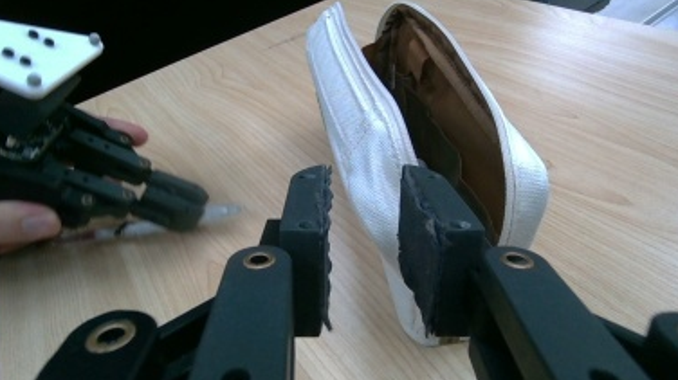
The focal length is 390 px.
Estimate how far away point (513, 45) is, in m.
0.40
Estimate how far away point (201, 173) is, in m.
0.32
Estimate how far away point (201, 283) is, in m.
0.24
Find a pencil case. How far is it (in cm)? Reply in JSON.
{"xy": [372, 78], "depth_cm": 16.4}
